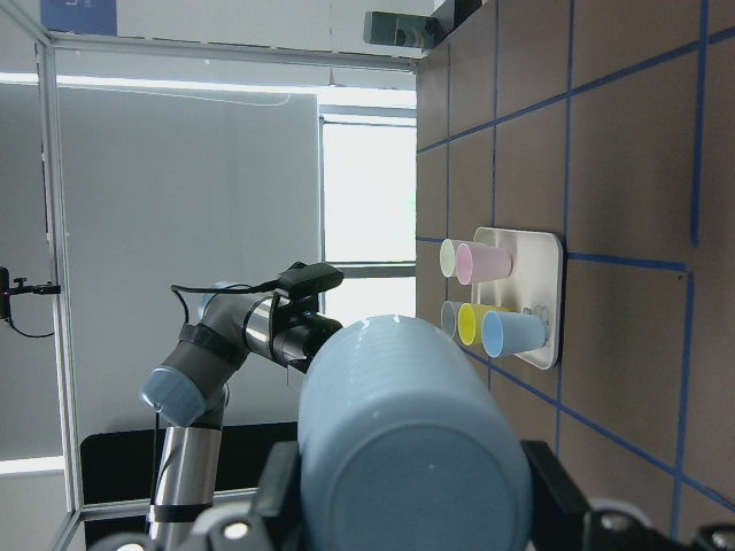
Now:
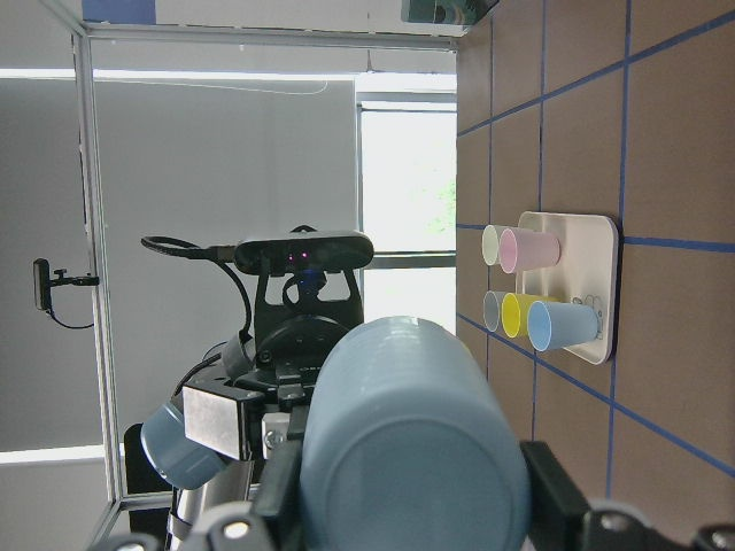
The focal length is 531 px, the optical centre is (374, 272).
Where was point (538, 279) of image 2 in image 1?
[491, 290]
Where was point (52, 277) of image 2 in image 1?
[12, 285]
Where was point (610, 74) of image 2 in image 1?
[555, 103]
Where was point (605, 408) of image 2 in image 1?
[553, 410]
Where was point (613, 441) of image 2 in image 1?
[559, 440]
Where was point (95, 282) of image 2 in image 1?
[57, 291]
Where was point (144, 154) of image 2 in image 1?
[103, 162]
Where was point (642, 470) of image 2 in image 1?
[584, 466]
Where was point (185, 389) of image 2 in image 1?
moved
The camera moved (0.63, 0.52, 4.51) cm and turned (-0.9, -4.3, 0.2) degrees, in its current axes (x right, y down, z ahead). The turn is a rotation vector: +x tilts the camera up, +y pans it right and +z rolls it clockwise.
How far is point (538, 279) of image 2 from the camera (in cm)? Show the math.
Same point in image 1: (491, 290)
Lens distortion: small
With the camera's turn undone = (491, 290) rotated by (0.9, 4.3, -0.2) degrees = (534, 281)
Parallax in x = 534 - 538 = -4 px, too small to triangulate
Estimated depth: about 98.3 cm
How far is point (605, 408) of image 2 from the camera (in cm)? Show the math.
Same point in image 1: (553, 410)
Lens distortion: small
With the camera's turn undone = (553, 410) rotated by (0.9, 4.3, -0.2) degrees = (598, 404)
Parallax in x = 598 - 605 = -7 px, too small to triangulate
Estimated depth: about 79.0 cm
